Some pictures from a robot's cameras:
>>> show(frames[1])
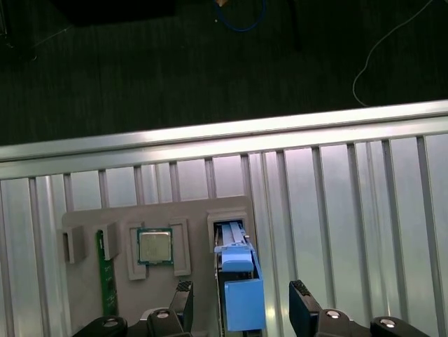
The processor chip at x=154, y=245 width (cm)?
3.5
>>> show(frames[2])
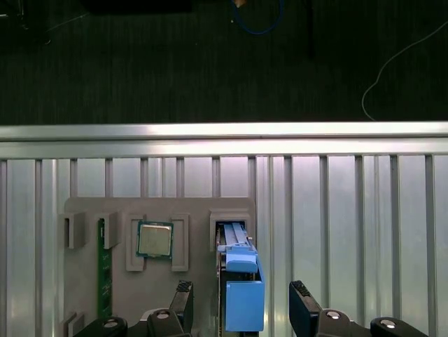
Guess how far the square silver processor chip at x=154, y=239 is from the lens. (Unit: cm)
28.3
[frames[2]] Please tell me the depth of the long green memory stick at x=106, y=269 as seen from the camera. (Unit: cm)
28.1
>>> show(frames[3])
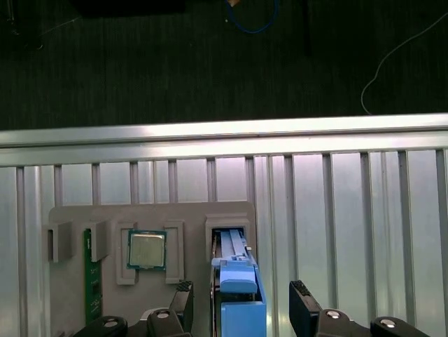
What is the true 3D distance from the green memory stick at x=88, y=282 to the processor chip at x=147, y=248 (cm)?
5.9
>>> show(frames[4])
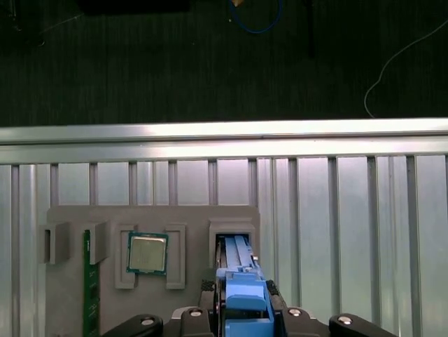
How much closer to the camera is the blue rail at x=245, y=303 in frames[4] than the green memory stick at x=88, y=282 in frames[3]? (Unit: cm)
13.3
